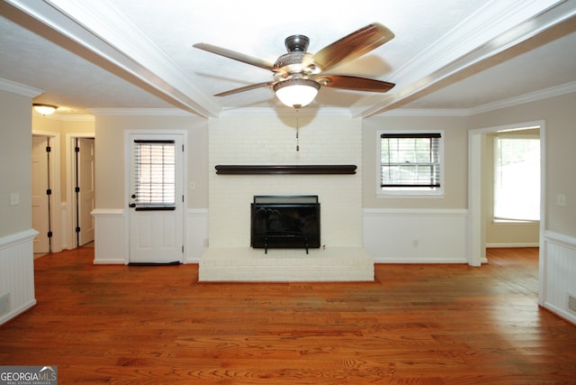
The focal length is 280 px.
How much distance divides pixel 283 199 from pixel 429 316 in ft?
7.59

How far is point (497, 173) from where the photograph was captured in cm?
512

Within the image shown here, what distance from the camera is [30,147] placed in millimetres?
2928

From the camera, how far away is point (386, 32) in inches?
48.8

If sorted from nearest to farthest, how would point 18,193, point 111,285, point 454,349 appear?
point 454,349 → point 18,193 → point 111,285

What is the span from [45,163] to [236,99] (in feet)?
11.9

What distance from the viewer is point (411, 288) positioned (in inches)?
133

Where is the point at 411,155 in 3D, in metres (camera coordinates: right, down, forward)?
(1.92, -0.57, 4.31)

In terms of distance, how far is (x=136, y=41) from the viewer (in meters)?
1.85

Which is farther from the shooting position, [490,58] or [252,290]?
[252,290]

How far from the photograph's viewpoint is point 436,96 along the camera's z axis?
133 inches

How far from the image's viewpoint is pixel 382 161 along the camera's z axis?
14.1 ft

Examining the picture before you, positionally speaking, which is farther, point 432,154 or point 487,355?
point 432,154

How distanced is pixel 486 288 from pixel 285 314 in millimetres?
2533

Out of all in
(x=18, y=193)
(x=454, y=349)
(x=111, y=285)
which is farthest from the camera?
(x=111, y=285)

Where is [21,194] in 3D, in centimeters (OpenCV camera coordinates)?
(-271, 2, 282)

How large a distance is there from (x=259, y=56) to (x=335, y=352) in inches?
95.0

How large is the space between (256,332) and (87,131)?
4482 mm

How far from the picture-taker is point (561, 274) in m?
2.81

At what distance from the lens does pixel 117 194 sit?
4.22 metres

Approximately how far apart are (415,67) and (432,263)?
10.2 ft

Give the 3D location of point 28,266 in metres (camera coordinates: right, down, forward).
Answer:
(-2.69, 0.77, 2.88)

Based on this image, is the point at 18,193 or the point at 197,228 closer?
the point at 18,193
